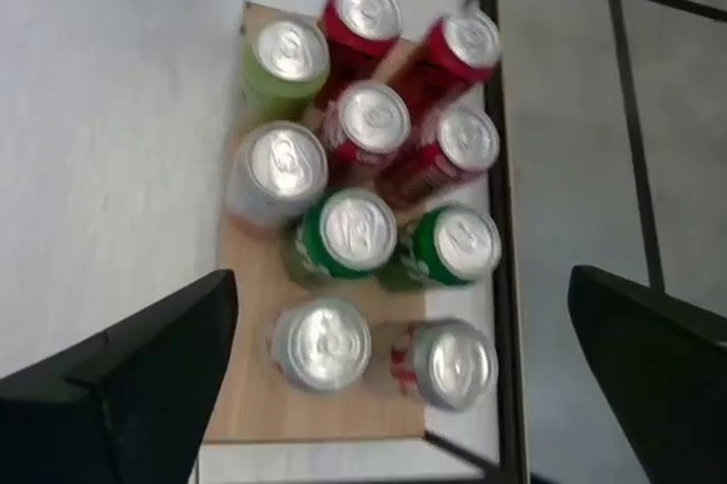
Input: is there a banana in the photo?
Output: no, there isn't
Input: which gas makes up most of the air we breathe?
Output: nitrogen
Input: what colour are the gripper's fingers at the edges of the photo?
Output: black
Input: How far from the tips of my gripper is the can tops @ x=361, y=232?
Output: Around 231 millimeters to the can tops @ x=361, y=232.
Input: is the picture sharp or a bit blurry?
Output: a bit blurry
